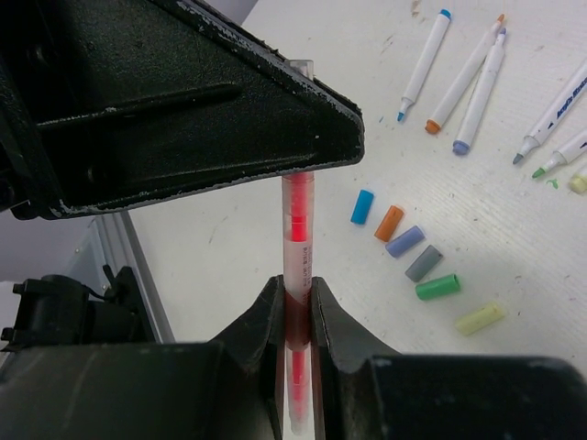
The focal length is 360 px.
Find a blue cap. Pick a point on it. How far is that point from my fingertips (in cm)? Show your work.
Where the fingertips would meet: pixel (297, 269), depth: about 14.9 cm
Blue cap: pixel (365, 197), depth: about 32.5 cm
Forward = object depth - fingertip depth = 32.5 - 14.9 = 17.6 cm
Right of the fingertips: about 5.9 cm
Down from the fingertips: about -4.3 cm
Total distance = sqrt(forward^2 + right^2 + down^2) = sqrt(17.6^2 + 5.9^2 + (-4.3)^2) = 19.1 cm
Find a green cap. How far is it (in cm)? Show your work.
Location: (447, 284)
Opposite edges: (418, 294), (458, 281)
Apparent size = sqrt((458 - 418)^2 + (294 - 281)^2) = 42 px
Real size: about 3.0 cm
Depth = focal length * real size / apparent size = 360 * 3.0 / 42 = 25.7 cm
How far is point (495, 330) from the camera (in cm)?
24.0
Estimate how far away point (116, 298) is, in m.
0.524
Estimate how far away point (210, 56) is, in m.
0.083
